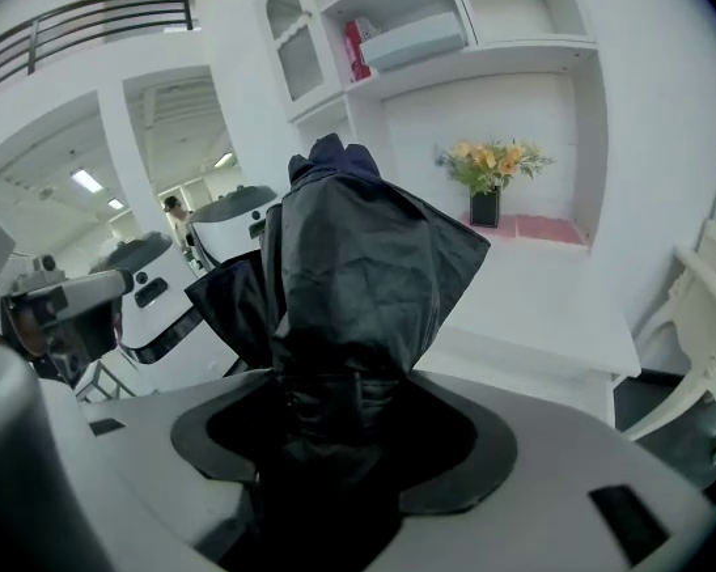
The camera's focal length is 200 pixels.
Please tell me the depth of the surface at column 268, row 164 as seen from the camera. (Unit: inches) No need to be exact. It's roughly 46 inches from the lens.
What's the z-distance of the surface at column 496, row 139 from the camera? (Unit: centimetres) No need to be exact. Depth: 49 centimetres.
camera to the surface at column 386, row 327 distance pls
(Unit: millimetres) The depth is 76 millimetres.
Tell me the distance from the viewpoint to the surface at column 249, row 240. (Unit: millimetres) Somewhere near 965 millimetres.
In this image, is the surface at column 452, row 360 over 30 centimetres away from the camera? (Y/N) Y
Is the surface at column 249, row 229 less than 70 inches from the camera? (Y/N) Y
